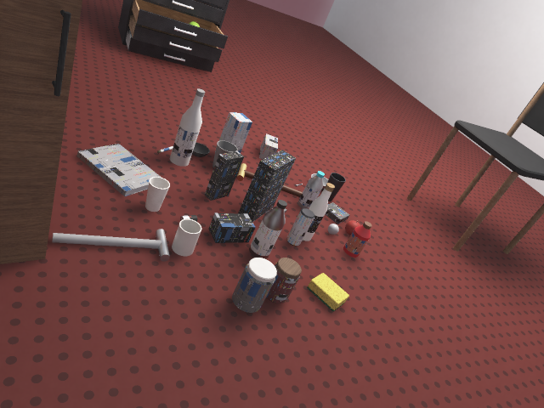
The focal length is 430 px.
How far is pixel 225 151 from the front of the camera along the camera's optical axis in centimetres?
169.7

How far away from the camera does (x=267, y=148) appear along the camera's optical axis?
196.5 cm

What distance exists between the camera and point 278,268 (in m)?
1.214

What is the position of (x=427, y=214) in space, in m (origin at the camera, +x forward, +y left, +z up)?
(2.194, -0.785, -0.054)

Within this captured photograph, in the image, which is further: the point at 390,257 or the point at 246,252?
the point at 390,257

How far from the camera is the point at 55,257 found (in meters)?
1.093

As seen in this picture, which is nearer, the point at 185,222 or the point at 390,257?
the point at 185,222

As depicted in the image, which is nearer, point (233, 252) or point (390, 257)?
point (233, 252)

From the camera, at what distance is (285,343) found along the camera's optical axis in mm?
1149

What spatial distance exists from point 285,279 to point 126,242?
452 mm

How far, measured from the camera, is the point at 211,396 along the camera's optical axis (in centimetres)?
94.8

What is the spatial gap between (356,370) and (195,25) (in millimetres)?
2096

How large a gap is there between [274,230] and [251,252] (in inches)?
4.84

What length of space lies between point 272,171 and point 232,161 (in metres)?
0.161

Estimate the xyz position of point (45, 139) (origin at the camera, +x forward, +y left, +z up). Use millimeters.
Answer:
(883, 461, 131)

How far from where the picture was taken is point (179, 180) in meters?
1.591

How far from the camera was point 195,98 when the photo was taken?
61.26 inches
